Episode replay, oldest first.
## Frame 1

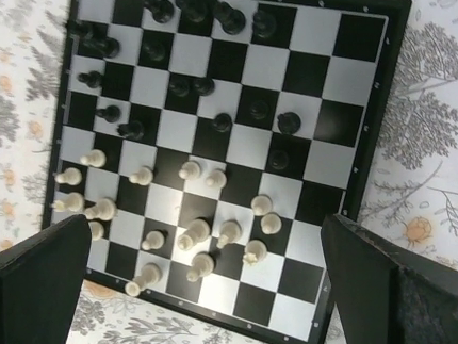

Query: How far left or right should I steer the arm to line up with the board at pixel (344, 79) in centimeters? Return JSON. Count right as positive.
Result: {"right_cm": 10}
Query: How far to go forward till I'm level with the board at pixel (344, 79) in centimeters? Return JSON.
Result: {"result_cm": 17}
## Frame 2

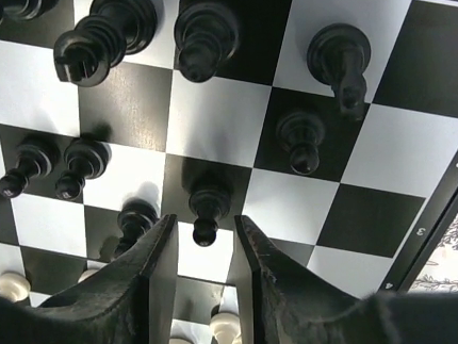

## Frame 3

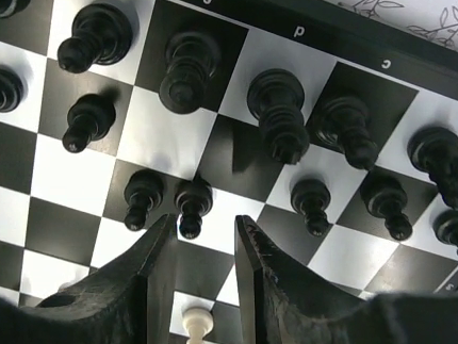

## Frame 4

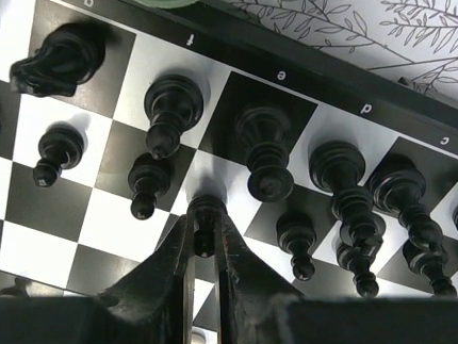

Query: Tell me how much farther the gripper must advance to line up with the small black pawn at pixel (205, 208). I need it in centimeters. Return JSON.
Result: {"result_cm": 1}
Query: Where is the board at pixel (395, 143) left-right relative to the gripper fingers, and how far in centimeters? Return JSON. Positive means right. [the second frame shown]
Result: {"right_cm": 6}
